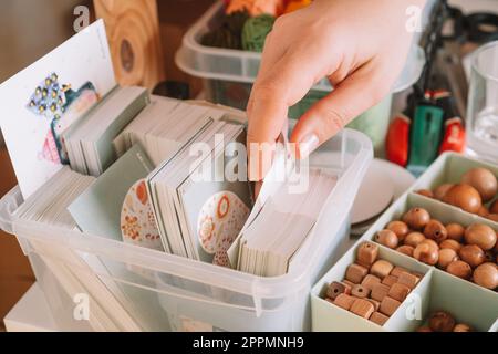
depth from camera for the spot at pixel (169, 113)
Round it.
~68 centimetres
Measure the straight-line distance from the stack of cards seen at (201, 196) to the spot at pixel (169, 113). Round it.
~10 centimetres
What's the distance from my viewpoint to the spot at pixel (403, 226)? Round it.
~67 centimetres
How far does the stack of cards seen at (201, 196) lie from the point of view of this shot? Round it.
~61 centimetres
